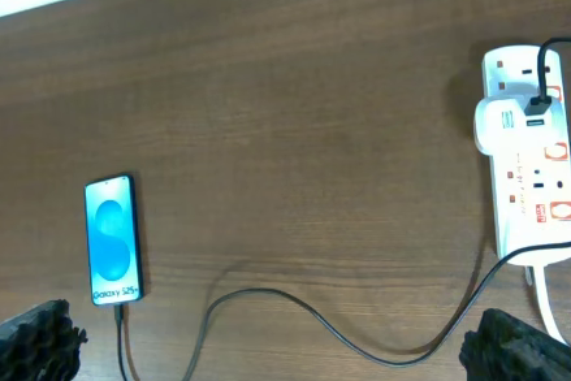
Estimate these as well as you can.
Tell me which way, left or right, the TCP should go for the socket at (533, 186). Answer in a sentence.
Compared with the jaws, the socket at (533, 186) is off to the right.
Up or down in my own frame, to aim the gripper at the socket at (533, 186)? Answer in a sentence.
In the gripper's frame, the vertical direction toward the socket at (533, 186) is down.
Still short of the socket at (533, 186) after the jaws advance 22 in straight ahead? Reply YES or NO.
NO.
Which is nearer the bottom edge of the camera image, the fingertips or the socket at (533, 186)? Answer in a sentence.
The fingertips are nearer the bottom of the camera image than the socket at (533, 186).
